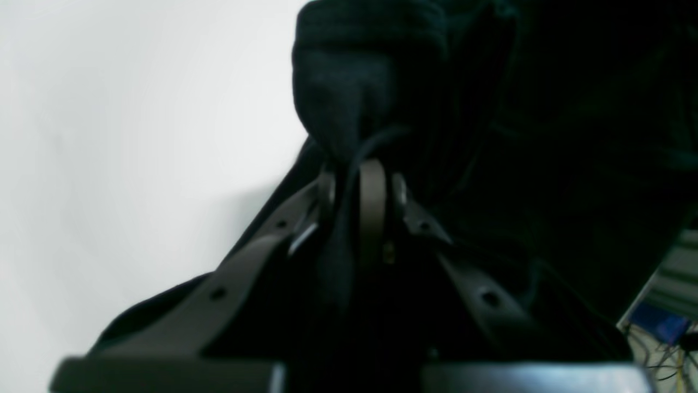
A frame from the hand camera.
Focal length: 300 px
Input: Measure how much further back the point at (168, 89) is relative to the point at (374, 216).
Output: 9.1 cm
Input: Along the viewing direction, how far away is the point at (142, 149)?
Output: 18.9 cm
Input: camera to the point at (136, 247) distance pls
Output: 18.8 cm
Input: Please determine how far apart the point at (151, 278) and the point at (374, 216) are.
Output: 16.8 cm
